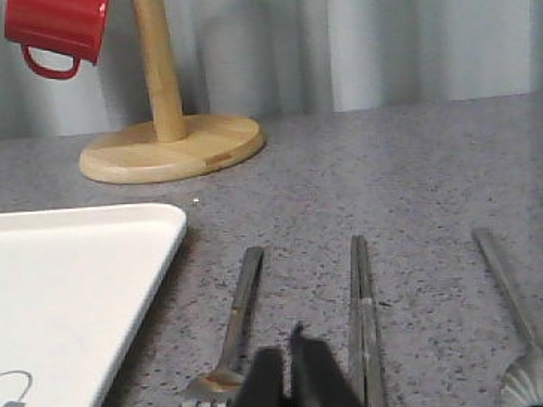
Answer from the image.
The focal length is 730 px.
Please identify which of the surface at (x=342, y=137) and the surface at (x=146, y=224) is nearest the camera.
The surface at (x=146, y=224)
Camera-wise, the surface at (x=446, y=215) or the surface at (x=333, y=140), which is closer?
The surface at (x=446, y=215)
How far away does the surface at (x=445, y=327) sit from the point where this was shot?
31.5 centimetres
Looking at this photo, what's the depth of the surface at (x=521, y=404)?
26.0 centimetres
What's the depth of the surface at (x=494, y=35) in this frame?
63.3 centimetres
